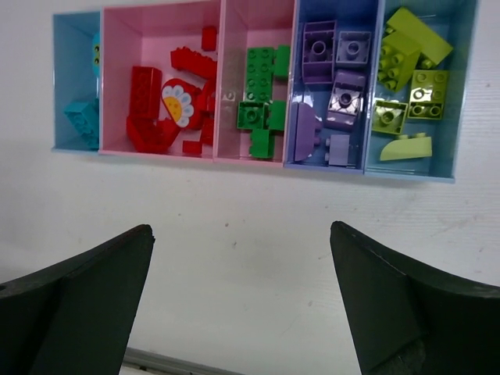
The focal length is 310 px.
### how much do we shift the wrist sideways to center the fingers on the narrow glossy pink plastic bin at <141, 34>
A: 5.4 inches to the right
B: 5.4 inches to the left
B: 5.4 inches to the left

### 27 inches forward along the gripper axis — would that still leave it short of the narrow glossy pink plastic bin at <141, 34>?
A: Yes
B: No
B: No

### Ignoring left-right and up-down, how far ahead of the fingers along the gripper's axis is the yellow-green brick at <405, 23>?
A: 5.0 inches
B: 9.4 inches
B: 9.4 inches

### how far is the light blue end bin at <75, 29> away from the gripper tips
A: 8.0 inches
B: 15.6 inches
B: 15.6 inches

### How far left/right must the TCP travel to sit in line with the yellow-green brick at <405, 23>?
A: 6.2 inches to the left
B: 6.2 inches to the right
B: 6.2 inches to the right

